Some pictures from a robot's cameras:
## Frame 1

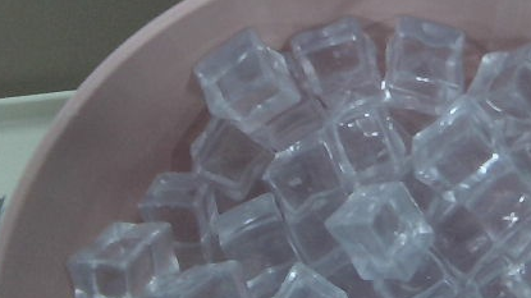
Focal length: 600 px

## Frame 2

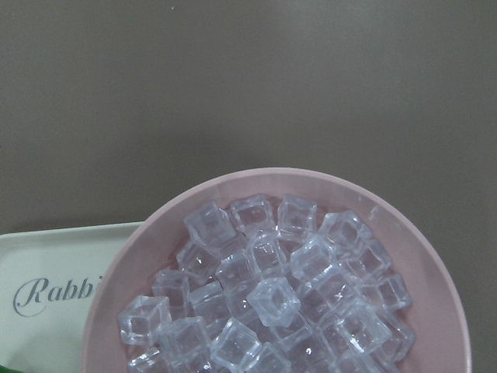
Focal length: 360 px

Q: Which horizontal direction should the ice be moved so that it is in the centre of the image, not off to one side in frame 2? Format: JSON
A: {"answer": "right"}
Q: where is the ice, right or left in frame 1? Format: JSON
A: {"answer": "right"}
